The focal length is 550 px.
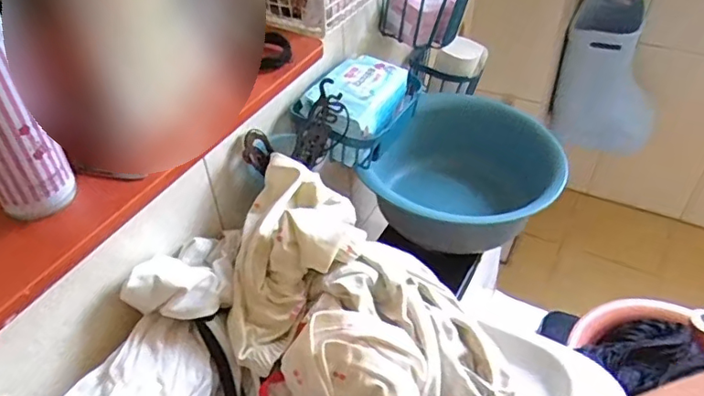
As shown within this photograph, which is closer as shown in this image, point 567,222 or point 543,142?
point 543,142

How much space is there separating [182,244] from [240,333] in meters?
0.12

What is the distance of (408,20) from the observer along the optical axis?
829 millimetres

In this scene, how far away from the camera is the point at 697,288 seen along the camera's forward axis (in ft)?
6.08

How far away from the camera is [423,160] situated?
3.082ft

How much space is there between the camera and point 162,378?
49.8cm

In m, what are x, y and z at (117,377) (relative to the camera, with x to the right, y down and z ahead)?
(-0.206, 0.157, 0.485)

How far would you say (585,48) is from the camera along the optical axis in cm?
140.8

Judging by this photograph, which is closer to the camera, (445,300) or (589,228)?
(445,300)

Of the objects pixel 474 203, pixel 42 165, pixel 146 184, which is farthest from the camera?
pixel 474 203

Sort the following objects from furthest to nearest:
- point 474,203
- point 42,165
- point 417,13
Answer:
point 474,203 > point 417,13 > point 42,165

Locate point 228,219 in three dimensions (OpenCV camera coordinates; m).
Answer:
(-0.145, 0.024, 0.643)

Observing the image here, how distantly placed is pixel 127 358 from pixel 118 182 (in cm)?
21.2

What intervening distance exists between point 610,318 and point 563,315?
135 millimetres

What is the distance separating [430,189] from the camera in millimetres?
944

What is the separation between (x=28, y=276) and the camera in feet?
1.03

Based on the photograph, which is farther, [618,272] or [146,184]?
[618,272]

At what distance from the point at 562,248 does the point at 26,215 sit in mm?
1720

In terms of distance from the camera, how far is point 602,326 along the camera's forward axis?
928 mm

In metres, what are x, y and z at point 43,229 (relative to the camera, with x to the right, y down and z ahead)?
(-0.189, 0.019, 0.338)

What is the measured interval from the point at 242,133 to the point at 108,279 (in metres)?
0.22

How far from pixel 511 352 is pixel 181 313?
0.33 metres

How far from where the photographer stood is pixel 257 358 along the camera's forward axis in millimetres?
526
